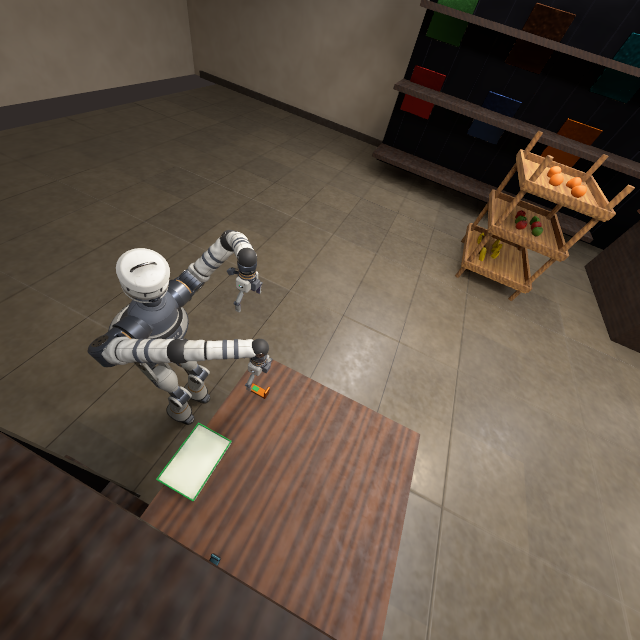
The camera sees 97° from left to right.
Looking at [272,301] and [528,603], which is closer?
[528,603]

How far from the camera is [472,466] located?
212.4cm

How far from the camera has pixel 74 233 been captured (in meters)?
2.768

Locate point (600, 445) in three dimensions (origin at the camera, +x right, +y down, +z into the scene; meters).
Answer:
(2.452, 1.097, 2.463)

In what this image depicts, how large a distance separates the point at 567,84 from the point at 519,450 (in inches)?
183.66

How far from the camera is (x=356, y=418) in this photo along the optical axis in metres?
1.359

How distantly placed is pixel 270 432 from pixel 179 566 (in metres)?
0.671

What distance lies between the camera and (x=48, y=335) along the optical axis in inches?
82.63

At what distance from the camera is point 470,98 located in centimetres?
414.8

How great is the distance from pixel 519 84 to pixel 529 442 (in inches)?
181.68

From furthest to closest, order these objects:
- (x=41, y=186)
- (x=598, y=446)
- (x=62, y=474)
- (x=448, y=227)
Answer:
1. (x=448, y=227)
2. (x=41, y=186)
3. (x=598, y=446)
4. (x=62, y=474)

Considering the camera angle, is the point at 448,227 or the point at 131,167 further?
the point at 448,227

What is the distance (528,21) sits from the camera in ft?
11.328

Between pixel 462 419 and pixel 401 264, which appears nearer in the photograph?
pixel 462 419

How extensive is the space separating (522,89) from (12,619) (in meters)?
6.016

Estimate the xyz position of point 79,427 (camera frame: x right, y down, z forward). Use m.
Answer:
(-1.519, 0.679, 1.779)

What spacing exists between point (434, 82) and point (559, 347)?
4066mm

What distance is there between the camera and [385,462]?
4.132 feet

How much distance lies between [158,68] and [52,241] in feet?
17.464

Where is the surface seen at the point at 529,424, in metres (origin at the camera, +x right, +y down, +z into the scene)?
(1.823, 0.909, 2.451)

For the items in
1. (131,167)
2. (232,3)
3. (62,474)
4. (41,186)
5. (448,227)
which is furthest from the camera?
(232,3)

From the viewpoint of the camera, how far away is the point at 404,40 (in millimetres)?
4743

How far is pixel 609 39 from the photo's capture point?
10.913 ft
